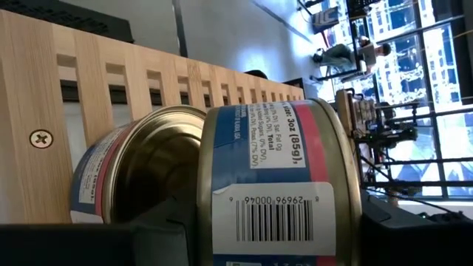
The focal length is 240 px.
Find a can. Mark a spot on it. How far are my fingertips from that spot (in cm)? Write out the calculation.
Where the fingertips would meet: at (260, 177), depth ≈ 11.0 cm
Can: at (279, 202), depth ≈ 6.3 cm
Forward = object depth − fingertip depth = 6.3 − 11.0 = -4.7 cm
Right of the fingertips ≈ 0.1 cm
Down from the fingertips ≈ -0.1 cm
Distance = √(forward² + right² + down²) = √((-4.7)² + 0.1² + (-0.1)²) = 4.7 cm
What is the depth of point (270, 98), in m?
0.30
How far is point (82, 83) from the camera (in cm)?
12.2
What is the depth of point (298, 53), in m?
3.43
